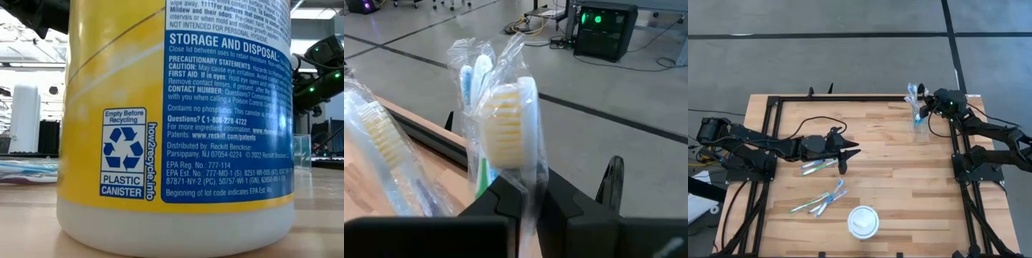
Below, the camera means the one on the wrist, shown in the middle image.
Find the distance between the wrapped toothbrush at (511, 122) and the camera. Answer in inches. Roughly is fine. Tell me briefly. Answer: Approximately 3 inches.
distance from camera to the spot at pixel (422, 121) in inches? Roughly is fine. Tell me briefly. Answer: Close to 13 inches.
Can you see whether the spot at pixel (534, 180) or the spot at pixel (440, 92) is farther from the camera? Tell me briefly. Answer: The spot at pixel (440, 92) sits farther back.
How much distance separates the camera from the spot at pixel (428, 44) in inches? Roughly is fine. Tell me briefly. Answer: Depth: 112 inches.
